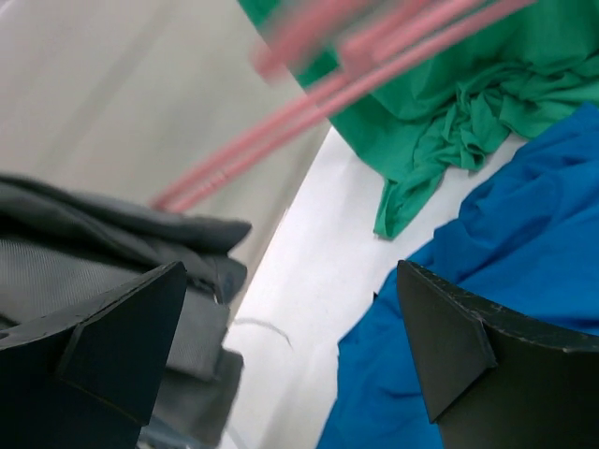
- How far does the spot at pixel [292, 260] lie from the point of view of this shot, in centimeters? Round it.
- ~67 cm
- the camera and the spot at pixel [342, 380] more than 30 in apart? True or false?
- false
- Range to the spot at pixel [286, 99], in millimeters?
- ~802 mm
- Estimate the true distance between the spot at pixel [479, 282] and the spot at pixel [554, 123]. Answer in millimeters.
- ~232 mm
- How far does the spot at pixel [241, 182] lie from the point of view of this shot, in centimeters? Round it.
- ~75 cm
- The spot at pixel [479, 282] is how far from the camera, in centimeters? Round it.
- ~36 cm
